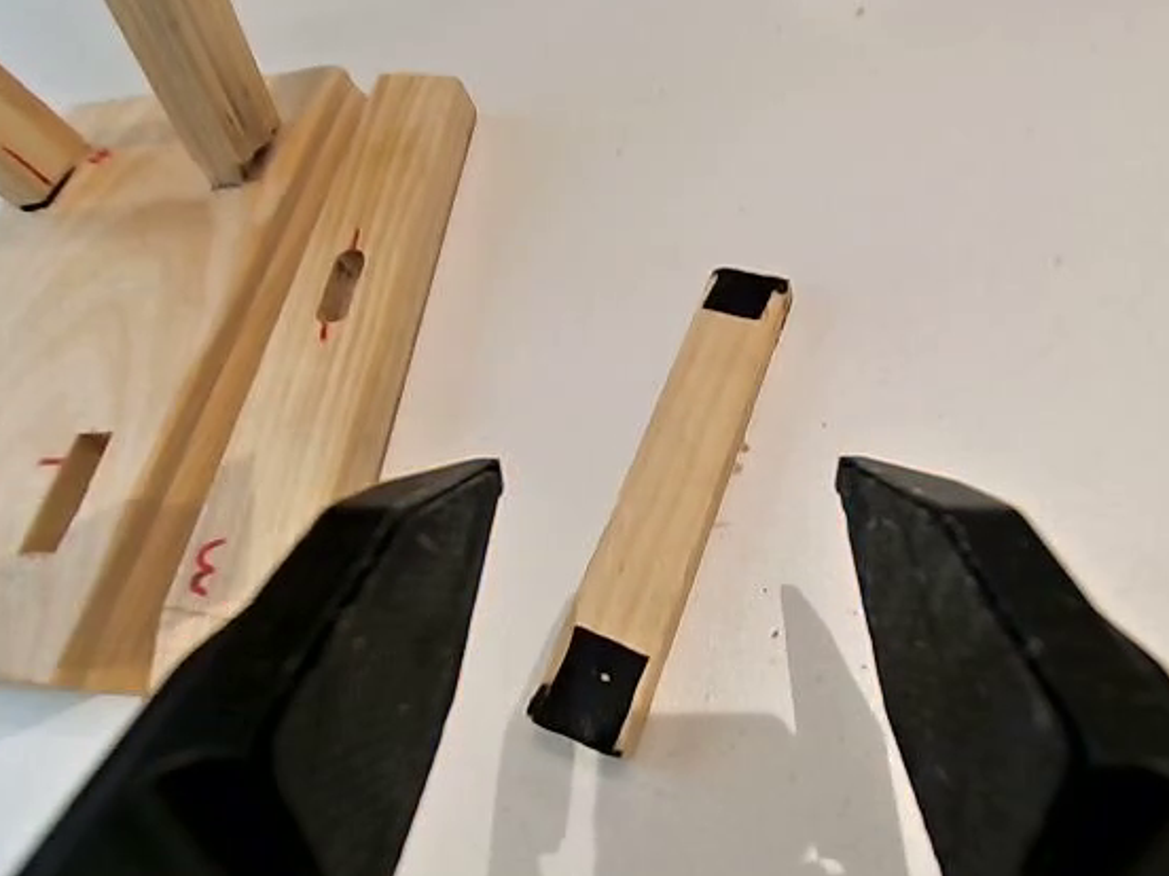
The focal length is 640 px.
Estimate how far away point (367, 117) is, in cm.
23.8
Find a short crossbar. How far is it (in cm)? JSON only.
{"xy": [668, 491], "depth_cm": 16.4}
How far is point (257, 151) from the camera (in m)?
0.23
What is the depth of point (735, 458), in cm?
17.5
